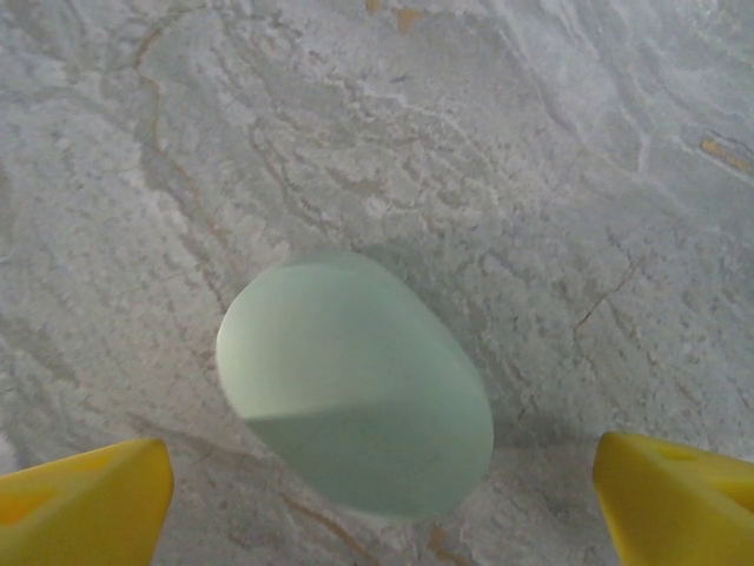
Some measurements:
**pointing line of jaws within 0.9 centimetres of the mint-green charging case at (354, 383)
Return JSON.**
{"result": false}

